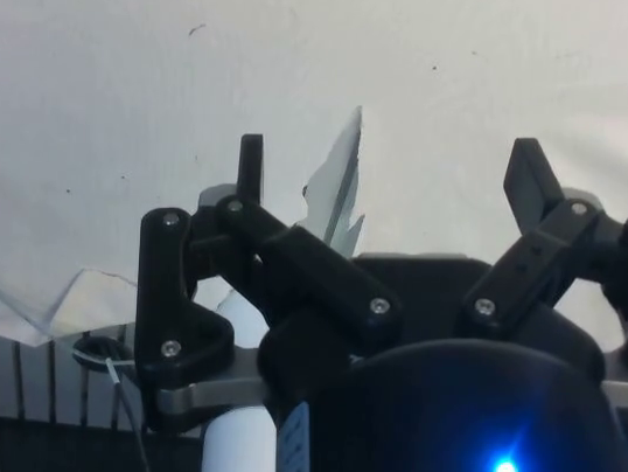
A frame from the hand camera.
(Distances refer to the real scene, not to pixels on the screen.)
How far would I have to move to get from point 399,35 to point 172,167 in a straight line? Reply in plain English.
Answer:
Around 0.240 m.
Let me know the depth of point 407,56. Reply in plain English.
Answer:
Around 0.593 m.
Determine whether point 51,22 is positioned farther from the camera than point 615,175. (yes/no)
Answer:
No.
How far off is point 188,152 from point 51,22? Reply in plain English.
Answer:
Roughly 0.157 m in a straight line.
What's the camera depth reading for point 399,35? Reply in plain English.
Answer:
0.581 m.
What distance is point 172,167 from the camera at? Reply in plain English.
Answer:
It's 0.666 m away.
